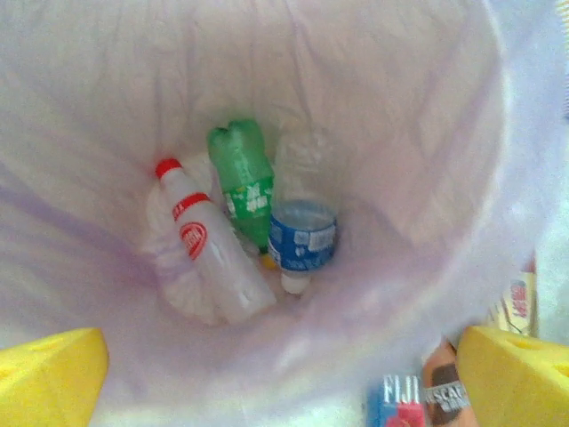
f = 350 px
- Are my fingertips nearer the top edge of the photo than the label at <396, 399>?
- Yep
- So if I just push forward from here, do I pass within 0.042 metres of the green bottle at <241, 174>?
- Nope
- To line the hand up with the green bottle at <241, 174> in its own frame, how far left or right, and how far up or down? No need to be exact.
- Left by 4 centimetres, down by 5 centimetres
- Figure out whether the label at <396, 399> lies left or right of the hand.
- Right
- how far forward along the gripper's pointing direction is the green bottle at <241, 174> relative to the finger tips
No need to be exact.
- Approximately 26 centimetres
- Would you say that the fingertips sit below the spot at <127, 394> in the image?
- Nope
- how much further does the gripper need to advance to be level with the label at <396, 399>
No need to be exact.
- Approximately 14 centimetres
